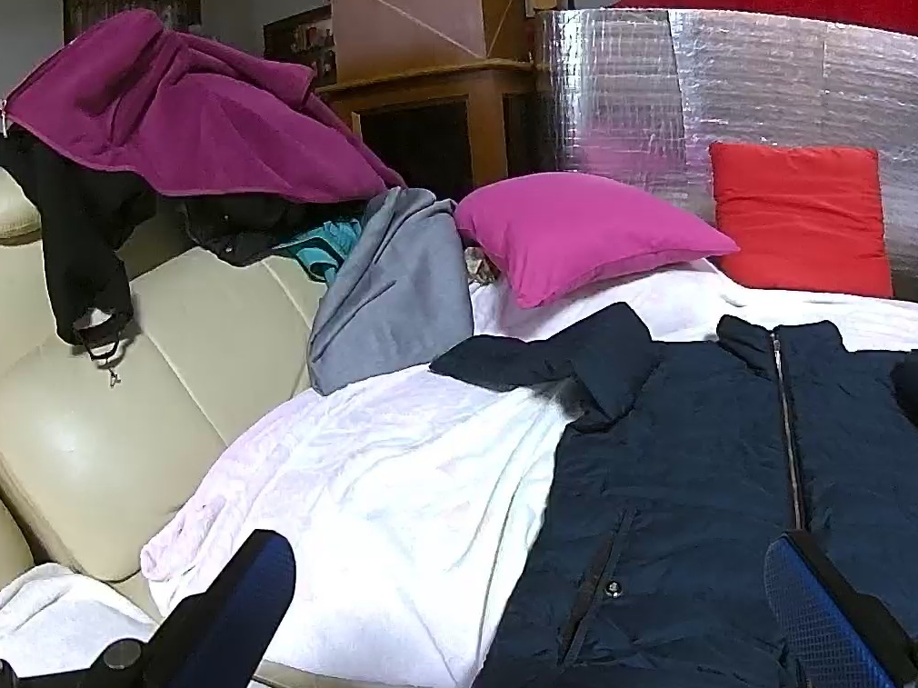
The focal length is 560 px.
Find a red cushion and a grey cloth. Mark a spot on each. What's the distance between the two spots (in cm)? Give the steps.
Red cushion: at (801, 216), depth: about 101.7 cm
Grey cloth: at (397, 303), depth: about 81.7 cm
Gap across the image: about 78.9 cm
Depth gap = 101.7 - 81.7 = 20.0 cm
Straight-line distance = sqrt(gap across the image^2 + depth gap^2) = sqrt(78.9^2 + 20.0^2) = 81.4 cm
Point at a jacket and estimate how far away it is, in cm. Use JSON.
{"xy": [640, 631], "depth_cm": 34.6}
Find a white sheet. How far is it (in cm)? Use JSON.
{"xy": [407, 487], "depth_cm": 54.2}
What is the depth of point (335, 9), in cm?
99.3
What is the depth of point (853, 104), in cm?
97.2
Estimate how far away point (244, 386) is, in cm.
65.2
